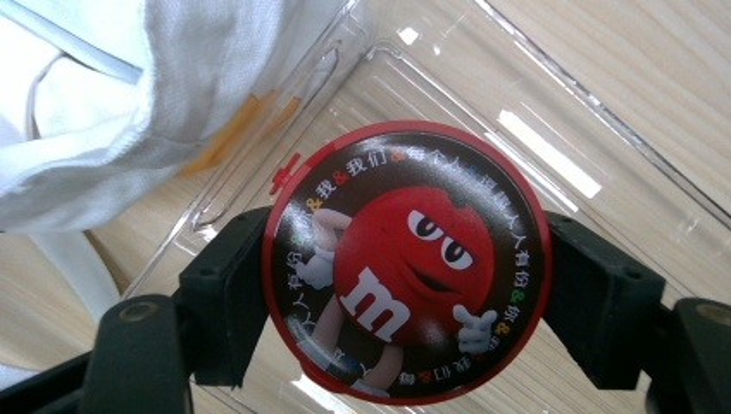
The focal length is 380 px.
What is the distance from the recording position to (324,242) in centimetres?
7.4

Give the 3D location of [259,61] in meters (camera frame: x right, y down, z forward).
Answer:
(-0.031, -0.043, 0.111)

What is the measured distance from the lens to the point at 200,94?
0.10 metres

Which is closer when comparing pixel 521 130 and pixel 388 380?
pixel 388 380

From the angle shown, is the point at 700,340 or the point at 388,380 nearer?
the point at 700,340

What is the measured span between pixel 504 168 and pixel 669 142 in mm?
197

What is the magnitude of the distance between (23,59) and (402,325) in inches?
8.26

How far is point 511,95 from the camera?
199 millimetres

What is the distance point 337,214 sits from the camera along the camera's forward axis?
73 millimetres

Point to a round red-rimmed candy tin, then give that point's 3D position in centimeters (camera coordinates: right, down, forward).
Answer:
(406,263), at (0.8, 1.1, 7.4)

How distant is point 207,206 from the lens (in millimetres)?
194

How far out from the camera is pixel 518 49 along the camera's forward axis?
19.8 centimetres

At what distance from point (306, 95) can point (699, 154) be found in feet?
0.72

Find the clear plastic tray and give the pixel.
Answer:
(559,130)

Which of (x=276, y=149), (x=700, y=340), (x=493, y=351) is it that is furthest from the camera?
(x=276, y=149)

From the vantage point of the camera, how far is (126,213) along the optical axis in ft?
0.63

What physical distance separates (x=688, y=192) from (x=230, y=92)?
24.4 centimetres

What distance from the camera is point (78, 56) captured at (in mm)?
172

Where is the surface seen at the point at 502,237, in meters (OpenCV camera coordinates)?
(0.027, 0.006, 0.074)
